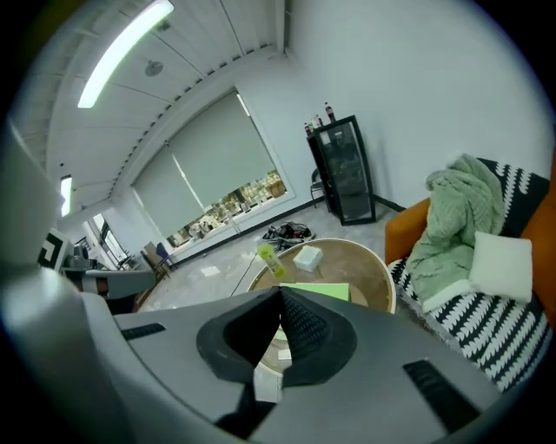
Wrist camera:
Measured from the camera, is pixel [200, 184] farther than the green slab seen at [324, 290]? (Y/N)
Y
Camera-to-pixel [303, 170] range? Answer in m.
2.16
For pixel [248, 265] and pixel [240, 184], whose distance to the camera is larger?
pixel [240, 184]
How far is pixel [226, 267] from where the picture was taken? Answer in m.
1.83
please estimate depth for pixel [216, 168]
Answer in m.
2.26
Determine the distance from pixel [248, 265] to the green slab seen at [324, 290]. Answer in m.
1.44
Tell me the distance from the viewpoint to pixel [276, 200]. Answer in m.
2.39
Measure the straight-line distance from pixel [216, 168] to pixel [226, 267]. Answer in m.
1.82
